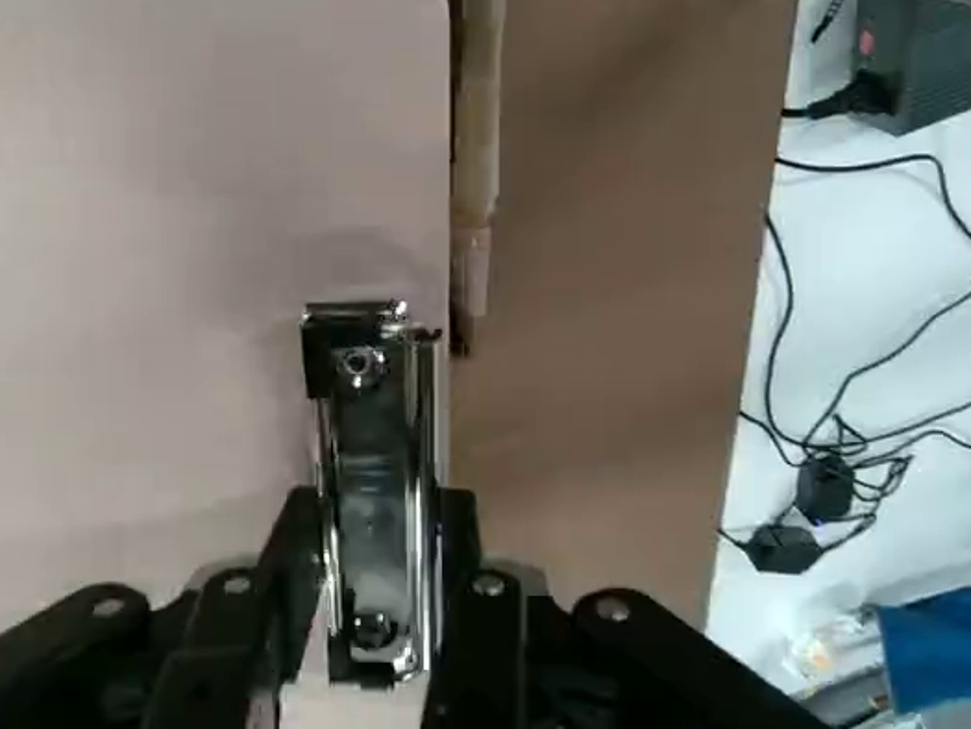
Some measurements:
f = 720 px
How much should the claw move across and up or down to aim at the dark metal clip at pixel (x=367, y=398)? Jog 0.002 m left and 0.033 m up.
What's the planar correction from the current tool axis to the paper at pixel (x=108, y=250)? Roughly 0.054 m left and 0.061 m up.
